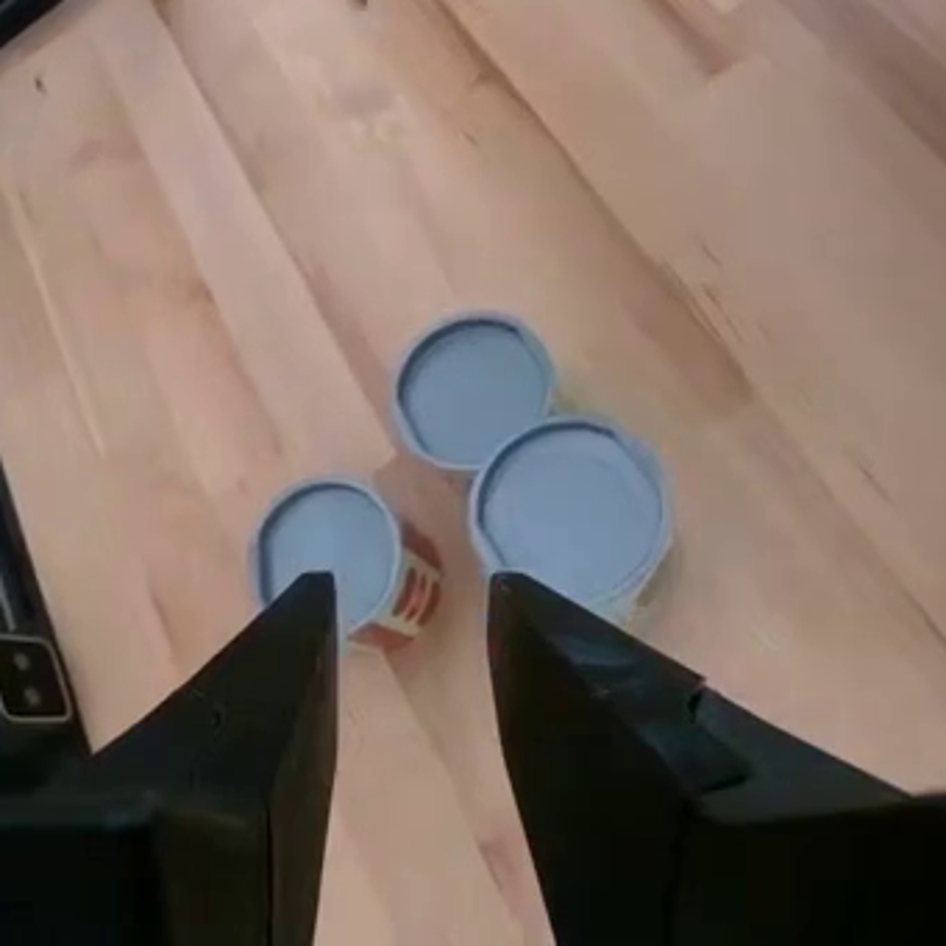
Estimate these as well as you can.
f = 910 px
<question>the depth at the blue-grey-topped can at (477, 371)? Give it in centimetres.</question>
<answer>35.0 centimeters</answer>
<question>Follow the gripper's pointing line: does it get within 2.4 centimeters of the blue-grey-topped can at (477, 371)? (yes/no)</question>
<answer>no</answer>
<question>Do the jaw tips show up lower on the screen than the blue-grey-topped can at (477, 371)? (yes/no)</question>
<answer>yes</answer>
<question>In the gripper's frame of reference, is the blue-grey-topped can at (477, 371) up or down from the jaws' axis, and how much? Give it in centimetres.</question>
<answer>down 3.8 centimeters</answer>
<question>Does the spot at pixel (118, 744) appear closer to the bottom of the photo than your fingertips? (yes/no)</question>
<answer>yes</answer>
